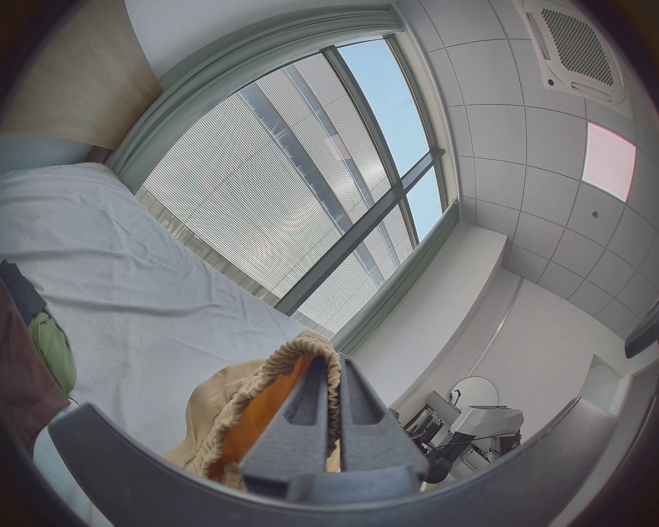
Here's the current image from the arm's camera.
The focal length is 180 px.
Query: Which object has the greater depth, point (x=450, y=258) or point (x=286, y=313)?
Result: That's point (x=450, y=258).
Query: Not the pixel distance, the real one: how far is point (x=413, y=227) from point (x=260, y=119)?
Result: It's about 1.93 meters.
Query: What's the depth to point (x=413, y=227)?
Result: It's about 2.04 meters away.
